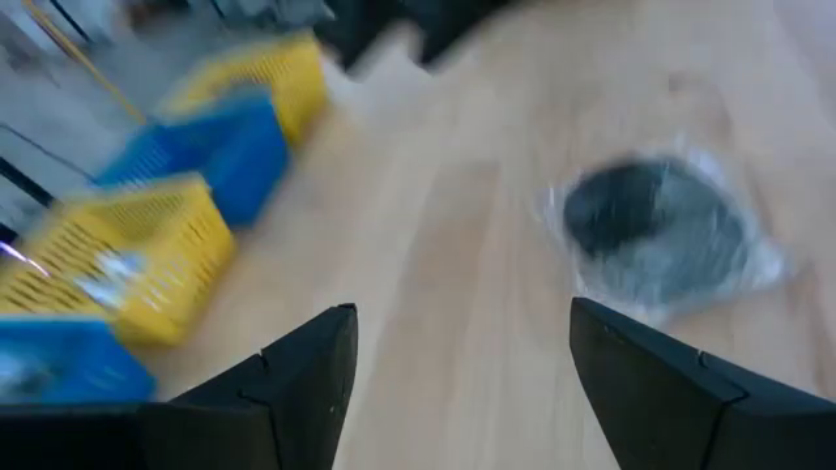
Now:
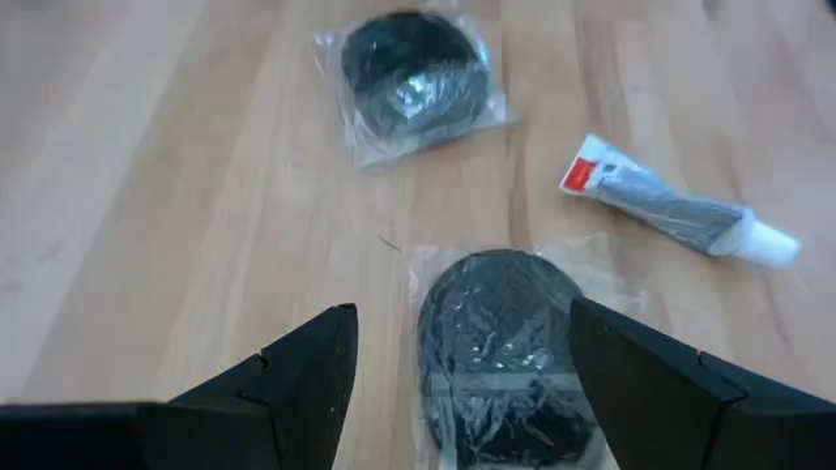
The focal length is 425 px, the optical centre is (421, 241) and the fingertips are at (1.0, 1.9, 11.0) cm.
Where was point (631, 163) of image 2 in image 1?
out of view
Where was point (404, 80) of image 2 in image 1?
[639, 236]
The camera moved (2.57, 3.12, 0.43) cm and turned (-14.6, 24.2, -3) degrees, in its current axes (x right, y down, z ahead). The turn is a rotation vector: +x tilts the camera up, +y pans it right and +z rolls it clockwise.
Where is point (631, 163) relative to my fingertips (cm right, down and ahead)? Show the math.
Match in image 1: out of view, so can't triangulate
Estimated depth ~ 20.0 cm
Right of the camera = (x - centre x) * depth / focal length = (631 - 421) * 20.0 / 425 = 9.9 cm
Down from the camera = (y - centre y) * depth / focal length = (163 - 241) * 20.0 / 425 = -3.7 cm
Offset = (right, down, depth) - fingertips = (9.9, -3.7, 20.0) - (1.0, 1.9, 11.0) = (8.9, -5.6, 9.0) cm
Would the fingertips close on that exact spot? no
